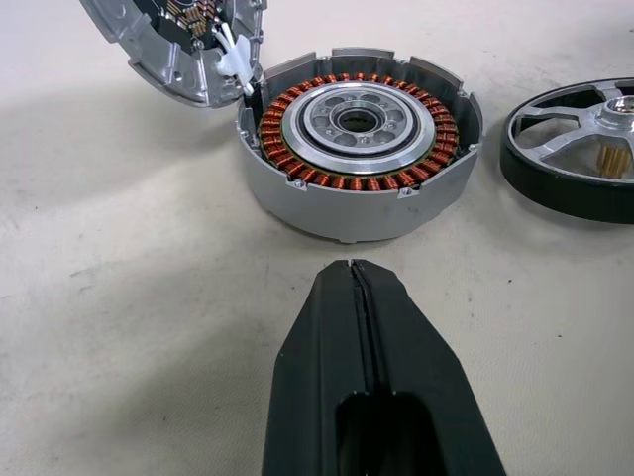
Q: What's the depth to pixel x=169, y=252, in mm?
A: Around 141 millimetres.
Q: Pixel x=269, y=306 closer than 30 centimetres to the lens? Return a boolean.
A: True
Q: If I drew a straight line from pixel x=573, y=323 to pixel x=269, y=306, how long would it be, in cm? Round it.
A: Around 9 centimetres.
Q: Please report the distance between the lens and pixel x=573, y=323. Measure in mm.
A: Around 119 millimetres.
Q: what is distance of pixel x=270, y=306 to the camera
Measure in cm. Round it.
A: Around 13 centimetres.
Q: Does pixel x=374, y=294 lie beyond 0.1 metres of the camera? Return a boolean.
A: False
